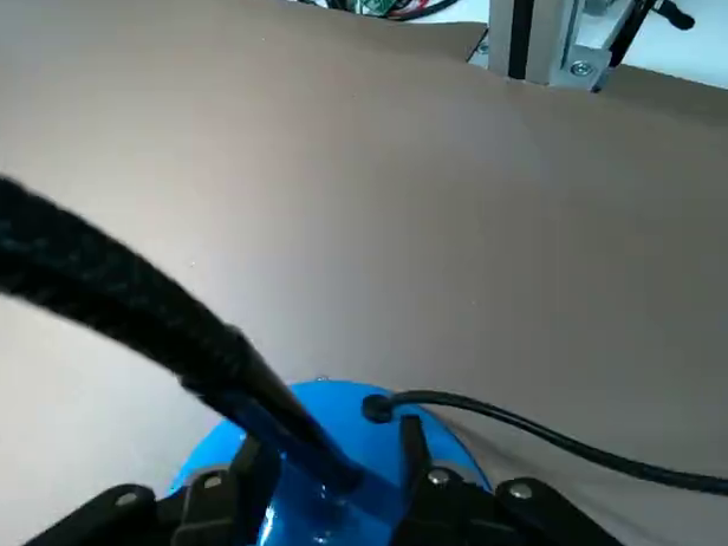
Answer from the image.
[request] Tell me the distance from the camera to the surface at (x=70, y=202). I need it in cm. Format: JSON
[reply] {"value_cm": 30.5}
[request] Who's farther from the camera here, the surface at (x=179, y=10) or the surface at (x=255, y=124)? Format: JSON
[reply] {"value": "surface at (x=179, y=10)"}
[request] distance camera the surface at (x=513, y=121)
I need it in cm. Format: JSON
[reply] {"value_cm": 26.0}
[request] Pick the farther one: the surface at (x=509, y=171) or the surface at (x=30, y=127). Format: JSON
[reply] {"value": "surface at (x=30, y=127)"}
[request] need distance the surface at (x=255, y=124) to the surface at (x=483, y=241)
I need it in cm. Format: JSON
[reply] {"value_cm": 17.4}
